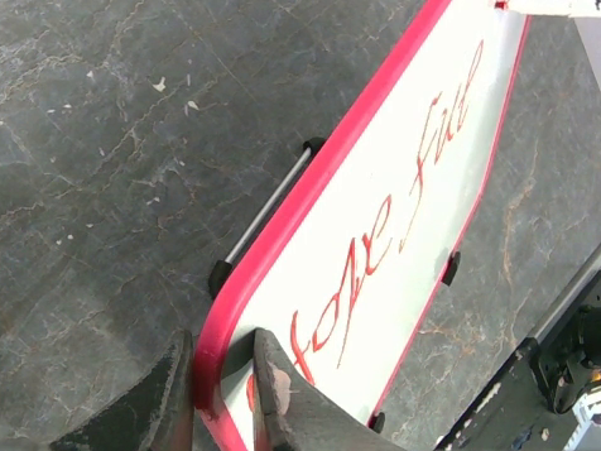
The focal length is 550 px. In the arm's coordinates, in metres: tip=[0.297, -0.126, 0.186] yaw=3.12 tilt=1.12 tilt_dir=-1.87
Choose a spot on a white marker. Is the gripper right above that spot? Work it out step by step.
White marker: at (576, 6)
Spot straight below the gripper: (64, 355)
Gap right in the image ≈ 0.175 m
Gap up in the image ≈ 0.153 m
Image right, in the arm's axes = (cos(yaw), sin(yaw)) = (cos(3.12), sin(3.12)) = (-1.000, 0.022)
Image up, in the arm's axes = (-sin(yaw), cos(yaw)) = (-0.022, -1.000)
Move = gap right × image right + gap up × image up = 0.175 × (-1.000, 0.022) + 0.153 × (-0.022, -1.000) = (-0.178, -0.149) m
Goal = tip + move = (0.297, -0.126) + (-0.178, -0.149) = (0.119, -0.275) m
Distance to move = √((-0.178)² + (-0.149)²) = 0.232 m
Lined up (within 0.02 m)? 0.232 ≥ 0.02, so no
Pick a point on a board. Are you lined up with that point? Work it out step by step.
Board: at (333, 282)
Spot straight below the gripper: (64, 355)
Gap right in the image ≈ 0.051 m
Gap up in the image ≈ 0.022 m
Image right, in the arm's axes = (cos(yaw), sin(yaw)) = (cos(3.12), sin(3.12)) = (-1.000, 0.022)
Image up, in the arm's axes = (-sin(yaw), cos(yaw)) = (-0.022, -1.000)
Move = gap right × image right + gap up × image up = 0.051 × (-1.000, 0.022) + 0.022 × (-0.022, -1.000) = (-0.051, -0.021) m
Goal = tip + move = (0.297, -0.126) + (-0.051, -0.021) = (0.246, -0.147) m
Distance to move = √((-0.051)² + (-0.021)²) = 0.055 m
Lined up (within 0.02 m)? 0.055 ≥ 0.02, so no
